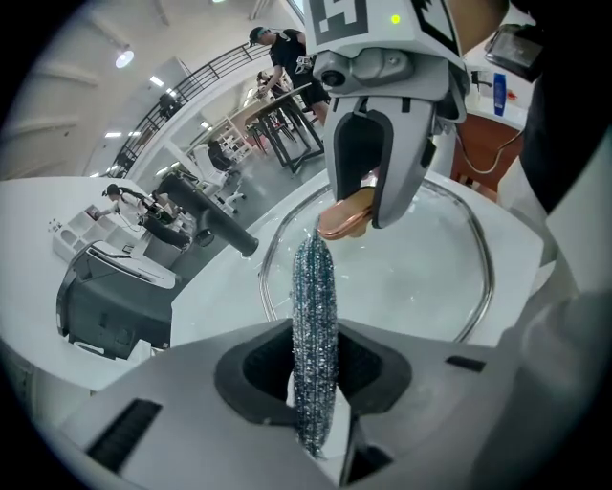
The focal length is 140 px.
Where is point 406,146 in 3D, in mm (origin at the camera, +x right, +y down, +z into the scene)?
(63, -62, 69)

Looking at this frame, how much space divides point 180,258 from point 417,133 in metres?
3.106

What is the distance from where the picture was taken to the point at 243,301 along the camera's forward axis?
232mm

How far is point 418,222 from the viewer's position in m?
0.171

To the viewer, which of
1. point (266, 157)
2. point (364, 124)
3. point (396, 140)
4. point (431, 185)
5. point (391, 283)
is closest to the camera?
point (396, 140)

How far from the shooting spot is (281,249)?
0.248m

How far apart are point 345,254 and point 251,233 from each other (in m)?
0.227

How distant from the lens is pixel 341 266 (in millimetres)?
189

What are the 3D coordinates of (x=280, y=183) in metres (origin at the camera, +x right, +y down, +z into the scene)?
(-0.355, -0.820, 1.805)

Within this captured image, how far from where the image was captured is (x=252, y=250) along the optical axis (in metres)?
0.281

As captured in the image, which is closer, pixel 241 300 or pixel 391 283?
pixel 391 283

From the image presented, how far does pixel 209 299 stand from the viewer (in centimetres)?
27.2

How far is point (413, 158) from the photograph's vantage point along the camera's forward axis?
69 mm

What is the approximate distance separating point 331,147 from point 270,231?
0.214 metres

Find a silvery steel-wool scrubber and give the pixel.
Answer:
[313,307]

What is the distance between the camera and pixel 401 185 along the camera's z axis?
0.083 meters

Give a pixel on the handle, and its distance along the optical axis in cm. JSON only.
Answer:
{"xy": [345, 219], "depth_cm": 11.9}

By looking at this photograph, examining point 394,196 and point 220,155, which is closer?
point 394,196

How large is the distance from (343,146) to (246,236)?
0.230 metres
